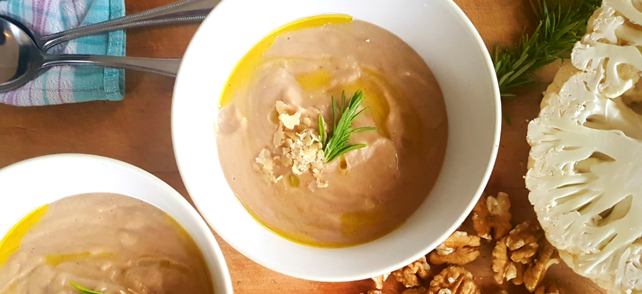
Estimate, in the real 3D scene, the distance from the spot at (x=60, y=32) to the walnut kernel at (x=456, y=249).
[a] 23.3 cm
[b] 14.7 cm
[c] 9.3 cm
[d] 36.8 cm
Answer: [a]
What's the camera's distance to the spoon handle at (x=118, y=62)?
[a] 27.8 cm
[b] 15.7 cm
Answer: [a]
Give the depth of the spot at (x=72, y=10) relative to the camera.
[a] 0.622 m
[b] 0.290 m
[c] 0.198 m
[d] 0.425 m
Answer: [b]
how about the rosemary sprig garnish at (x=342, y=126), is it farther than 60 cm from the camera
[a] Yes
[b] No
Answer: [b]
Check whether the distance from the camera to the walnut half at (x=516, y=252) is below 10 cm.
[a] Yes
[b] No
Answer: [b]
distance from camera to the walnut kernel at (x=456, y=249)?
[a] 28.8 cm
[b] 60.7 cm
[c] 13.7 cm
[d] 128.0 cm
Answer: [a]
